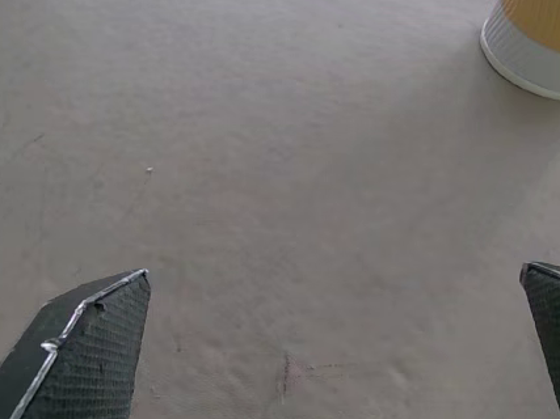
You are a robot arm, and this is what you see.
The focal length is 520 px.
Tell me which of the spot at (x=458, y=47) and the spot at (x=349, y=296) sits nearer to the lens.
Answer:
the spot at (x=349, y=296)
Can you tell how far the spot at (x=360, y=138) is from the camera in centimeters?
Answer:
20.9 centimetres
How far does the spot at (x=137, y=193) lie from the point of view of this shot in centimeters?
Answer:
18.2 centimetres
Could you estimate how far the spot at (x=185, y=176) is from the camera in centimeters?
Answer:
18.9 centimetres
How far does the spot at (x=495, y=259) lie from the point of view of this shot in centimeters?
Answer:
17.6 centimetres
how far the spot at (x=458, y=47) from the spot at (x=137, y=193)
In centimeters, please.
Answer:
17.2 centimetres
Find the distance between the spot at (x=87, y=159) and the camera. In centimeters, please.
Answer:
19.0 centimetres
